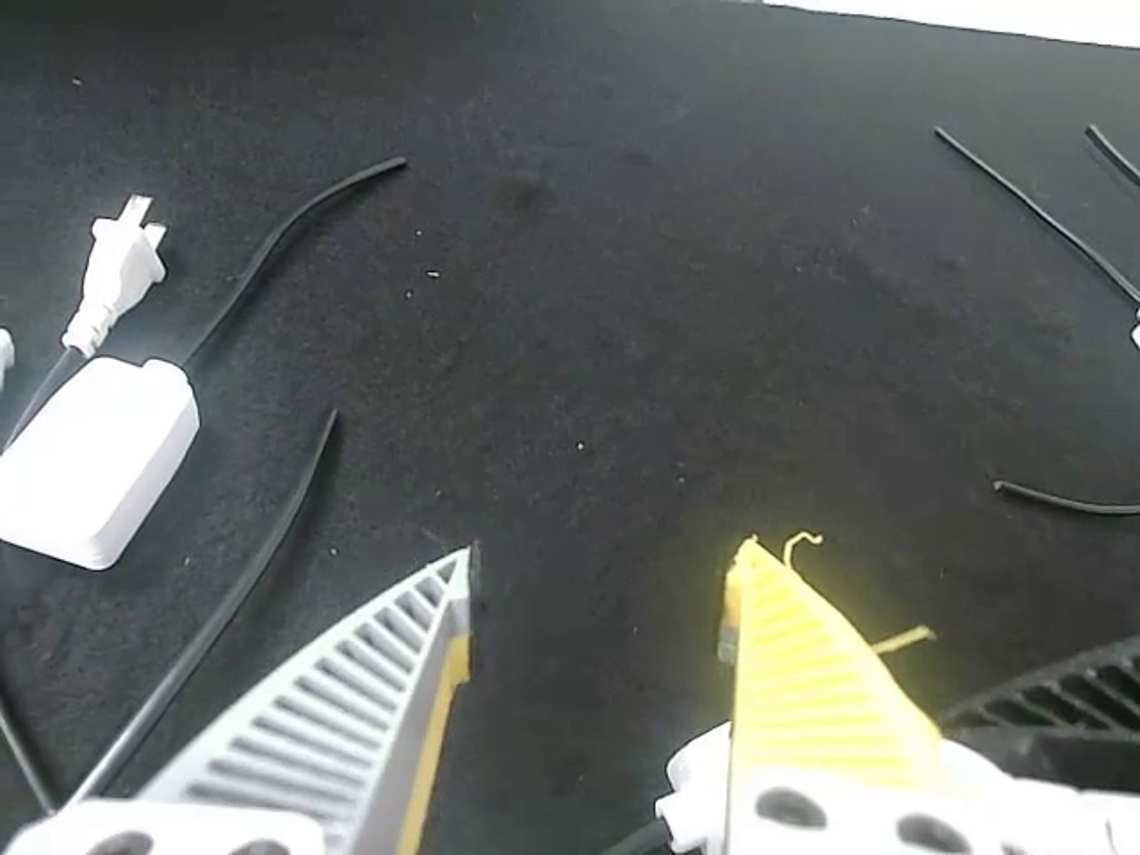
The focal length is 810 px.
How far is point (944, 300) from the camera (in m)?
0.318
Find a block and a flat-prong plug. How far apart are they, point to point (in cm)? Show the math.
Block: pixel (89, 455), depth: about 19.3 cm
Flat-prong plug: pixel (116, 268), depth: about 23.1 cm
Offset across the image: about 5.3 cm
Depth offset = 23.1 - 19.3 = 3.8 cm
Straight-line distance = sqrt(offset across the image^2 + depth offset^2) = sqrt(5.3^2 + 3.8^2) = 6.5 cm
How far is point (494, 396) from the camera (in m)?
0.251
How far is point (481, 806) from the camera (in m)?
0.185
